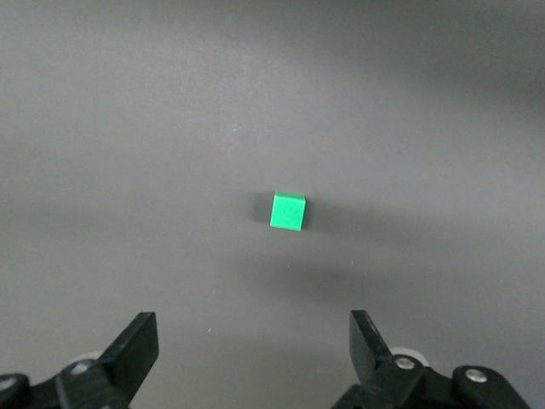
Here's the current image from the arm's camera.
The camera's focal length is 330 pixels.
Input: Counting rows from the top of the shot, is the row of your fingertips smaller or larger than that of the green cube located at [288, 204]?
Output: Larger
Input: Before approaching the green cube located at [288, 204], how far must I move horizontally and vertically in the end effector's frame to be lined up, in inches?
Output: Right by 1.0 inches, up by 1.9 inches
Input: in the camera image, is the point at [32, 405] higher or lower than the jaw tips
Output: Lower
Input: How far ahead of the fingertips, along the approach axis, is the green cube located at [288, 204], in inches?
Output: 8.3 inches
